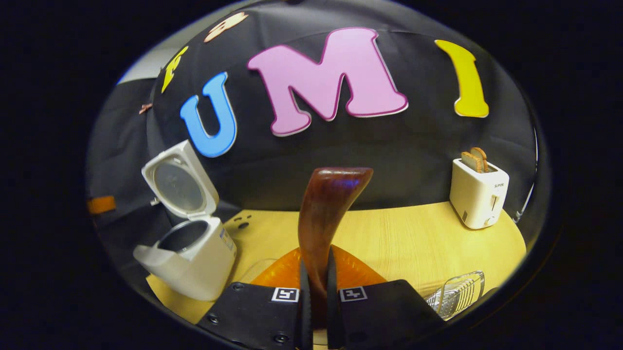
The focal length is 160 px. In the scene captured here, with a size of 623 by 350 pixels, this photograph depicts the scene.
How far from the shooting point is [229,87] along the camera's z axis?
0.34m

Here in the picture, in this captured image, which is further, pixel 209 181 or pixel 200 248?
pixel 209 181

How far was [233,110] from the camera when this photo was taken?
15.24 inches

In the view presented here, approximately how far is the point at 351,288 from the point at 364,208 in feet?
1.60

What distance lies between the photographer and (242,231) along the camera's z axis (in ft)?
1.91

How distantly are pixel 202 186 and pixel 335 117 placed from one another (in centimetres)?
38.9

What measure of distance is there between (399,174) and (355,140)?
0.577 feet

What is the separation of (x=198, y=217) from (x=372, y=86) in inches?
24.50

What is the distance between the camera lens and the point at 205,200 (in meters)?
0.35

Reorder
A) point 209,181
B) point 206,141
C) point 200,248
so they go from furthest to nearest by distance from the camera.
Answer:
point 206,141, point 209,181, point 200,248

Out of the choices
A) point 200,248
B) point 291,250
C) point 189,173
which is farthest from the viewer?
point 291,250

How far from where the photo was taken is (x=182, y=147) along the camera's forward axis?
259 mm

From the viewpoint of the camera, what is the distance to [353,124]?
356mm

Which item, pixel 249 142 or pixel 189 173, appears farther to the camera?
pixel 249 142

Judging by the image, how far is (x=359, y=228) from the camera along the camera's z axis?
433mm

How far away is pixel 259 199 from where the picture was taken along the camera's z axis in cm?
62.6

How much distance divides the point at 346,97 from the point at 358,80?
6.1 centimetres

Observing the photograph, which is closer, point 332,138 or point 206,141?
point 332,138

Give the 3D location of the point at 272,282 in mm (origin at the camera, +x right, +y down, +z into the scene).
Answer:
(-25, 74, 76)

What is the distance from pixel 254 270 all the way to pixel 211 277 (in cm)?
14.2

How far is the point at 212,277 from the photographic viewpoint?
8.96 inches

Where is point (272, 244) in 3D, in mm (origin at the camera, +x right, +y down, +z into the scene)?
(-128, 239, 455)

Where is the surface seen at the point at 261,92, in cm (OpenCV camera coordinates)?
(-13.7, -27.0, 34.4)
